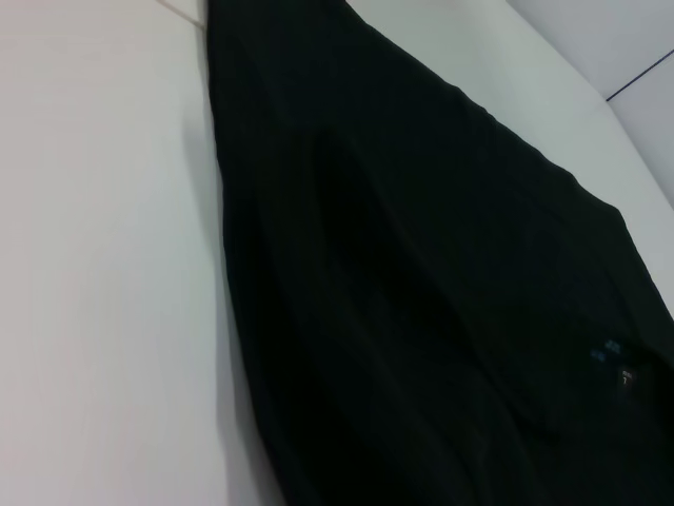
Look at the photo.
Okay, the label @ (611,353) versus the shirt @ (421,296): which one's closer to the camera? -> The shirt
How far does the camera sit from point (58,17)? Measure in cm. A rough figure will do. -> Approx. 24 centimetres
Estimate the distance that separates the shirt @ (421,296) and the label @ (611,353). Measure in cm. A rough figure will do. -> Approx. 20 centimetres
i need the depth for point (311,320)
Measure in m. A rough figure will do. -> Approx. 0.22 metres
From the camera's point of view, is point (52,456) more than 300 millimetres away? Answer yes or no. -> No
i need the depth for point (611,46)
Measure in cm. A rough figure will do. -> Approx. 104 centimetres
